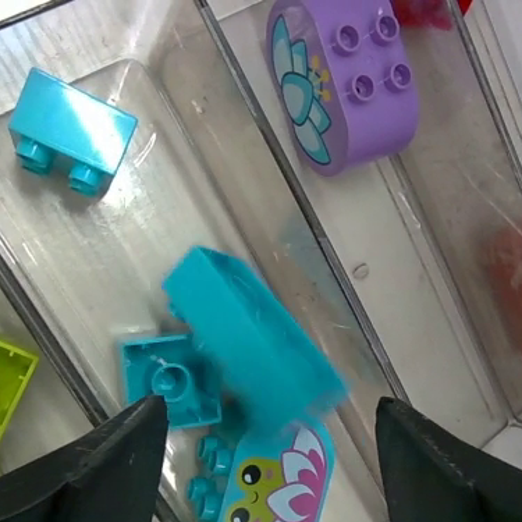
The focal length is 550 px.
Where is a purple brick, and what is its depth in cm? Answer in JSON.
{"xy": [336, 54], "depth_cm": 17.8}
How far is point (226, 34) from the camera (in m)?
0.204
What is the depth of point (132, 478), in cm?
11.9
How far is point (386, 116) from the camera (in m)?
0.188
